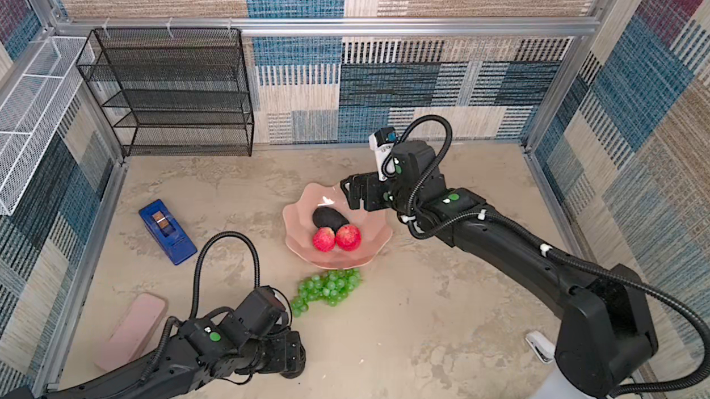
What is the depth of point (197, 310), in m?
0.682
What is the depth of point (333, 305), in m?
0.900
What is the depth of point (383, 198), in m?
0.765
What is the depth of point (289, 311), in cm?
69.2
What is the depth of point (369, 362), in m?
0.857
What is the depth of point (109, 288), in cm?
96.1
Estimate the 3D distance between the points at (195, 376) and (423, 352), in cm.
49.7
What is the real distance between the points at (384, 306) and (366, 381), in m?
0.157
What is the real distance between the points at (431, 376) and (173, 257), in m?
0.603
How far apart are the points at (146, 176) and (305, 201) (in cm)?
45.7
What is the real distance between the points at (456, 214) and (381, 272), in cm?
40.5
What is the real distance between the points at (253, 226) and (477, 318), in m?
0.547
